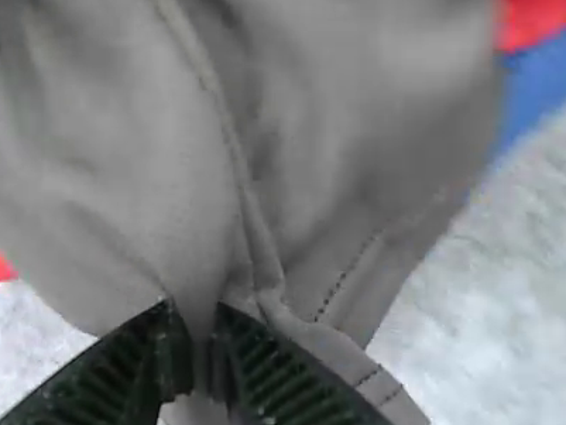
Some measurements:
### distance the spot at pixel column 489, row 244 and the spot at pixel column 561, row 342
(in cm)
4.7 cm.

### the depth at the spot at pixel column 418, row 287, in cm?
21.6 cm.

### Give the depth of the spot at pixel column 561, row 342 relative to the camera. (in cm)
22.7 cm.

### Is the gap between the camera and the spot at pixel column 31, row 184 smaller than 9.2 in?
Yes.

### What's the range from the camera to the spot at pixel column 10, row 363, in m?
0.218 m.

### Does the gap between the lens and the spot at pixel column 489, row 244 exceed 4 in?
Yes.

